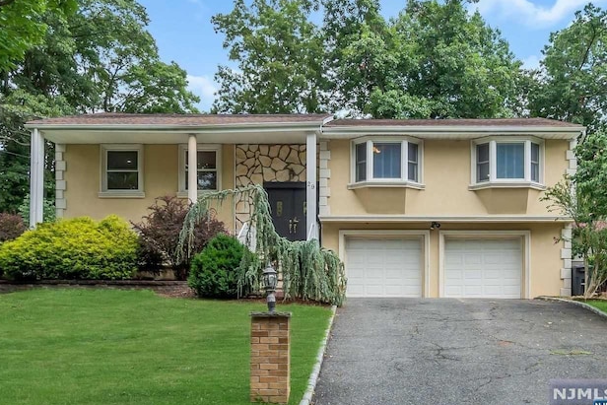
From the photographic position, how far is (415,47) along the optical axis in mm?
25908

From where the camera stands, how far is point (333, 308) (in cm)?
1247

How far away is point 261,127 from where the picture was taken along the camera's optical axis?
1627 centimetres

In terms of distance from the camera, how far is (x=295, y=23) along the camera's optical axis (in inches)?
1171

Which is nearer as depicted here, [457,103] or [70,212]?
[70,212]

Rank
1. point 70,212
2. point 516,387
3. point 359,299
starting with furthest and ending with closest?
point 70,212 > point 359,299 > point 516,387

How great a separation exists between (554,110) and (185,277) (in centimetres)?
1842

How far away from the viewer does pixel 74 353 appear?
8387mm

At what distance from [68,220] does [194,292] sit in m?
4.65

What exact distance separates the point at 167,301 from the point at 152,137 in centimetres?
615

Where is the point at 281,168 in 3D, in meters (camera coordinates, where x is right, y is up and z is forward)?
(-0.66, 1.00, 18.41)

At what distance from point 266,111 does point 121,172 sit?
1168cm

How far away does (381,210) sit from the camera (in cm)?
1725

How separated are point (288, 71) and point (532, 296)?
50.7 ft

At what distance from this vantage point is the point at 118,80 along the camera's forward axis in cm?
2898

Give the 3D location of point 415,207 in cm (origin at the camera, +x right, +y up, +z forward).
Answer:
(316, -14, 1746)

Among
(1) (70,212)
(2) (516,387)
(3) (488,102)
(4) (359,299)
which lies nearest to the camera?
(2) (516,387)

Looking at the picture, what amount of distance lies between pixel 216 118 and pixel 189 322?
877cm

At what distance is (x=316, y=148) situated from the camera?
58.5 ft

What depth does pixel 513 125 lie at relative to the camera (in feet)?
57.1

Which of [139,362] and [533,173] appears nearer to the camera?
[139,362]

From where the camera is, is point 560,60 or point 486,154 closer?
point 486,154

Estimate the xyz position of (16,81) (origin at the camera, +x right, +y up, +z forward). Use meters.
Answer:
(-11.67, 4.92, 25.22)
